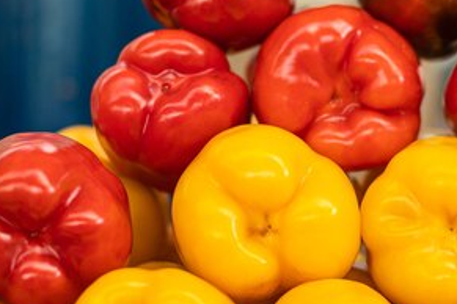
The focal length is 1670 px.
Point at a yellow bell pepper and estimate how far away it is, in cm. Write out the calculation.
Location: (264, 215)
Edges: (173, 198), (360, 232)
Apparent size = √((360 − 173)² + (232 − 198)²) = 190 px
Actual size ≈ 8.8 cm
Depth = focal length × actual size ÷ apparent size = 1670 × 8.8 ÷ 190 = 77.3 cm
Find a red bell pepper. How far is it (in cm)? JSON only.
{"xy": [38, 223], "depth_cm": 76.7}
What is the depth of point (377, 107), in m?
0.802
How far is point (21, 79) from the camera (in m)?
1.114
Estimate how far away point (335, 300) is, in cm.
75.7
